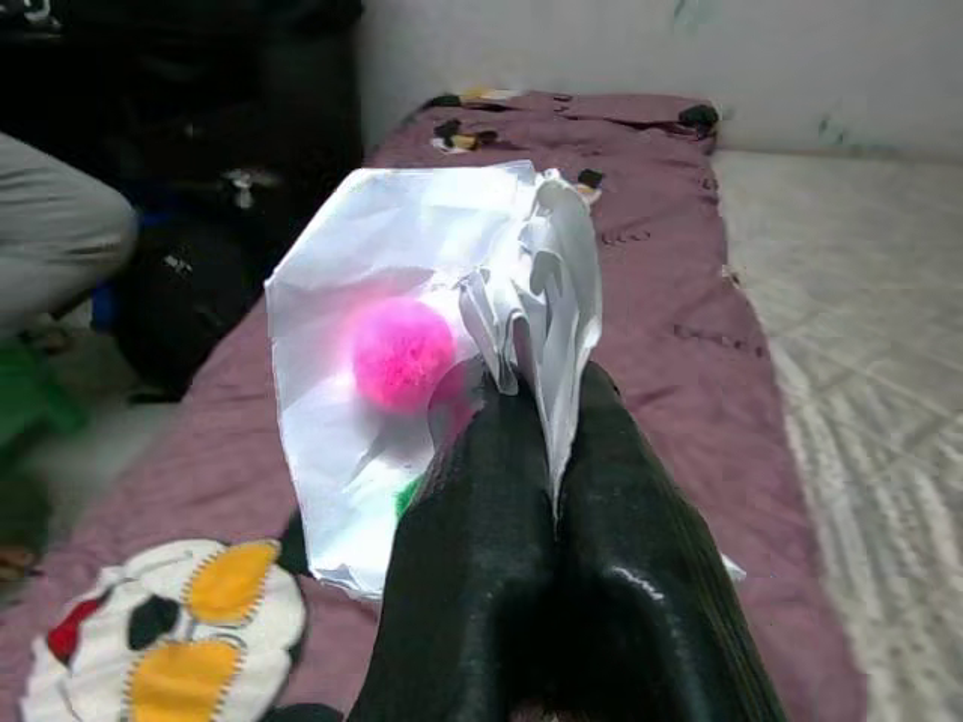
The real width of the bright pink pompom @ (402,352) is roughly 1.8 cm.
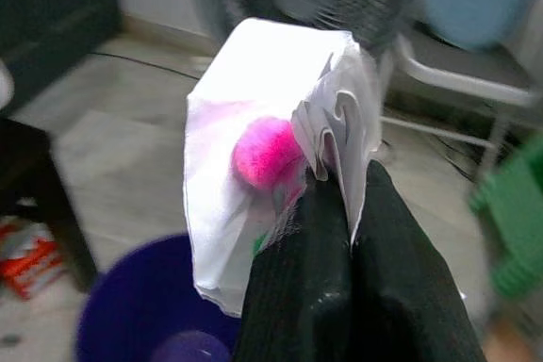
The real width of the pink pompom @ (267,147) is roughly 2.1 cm.
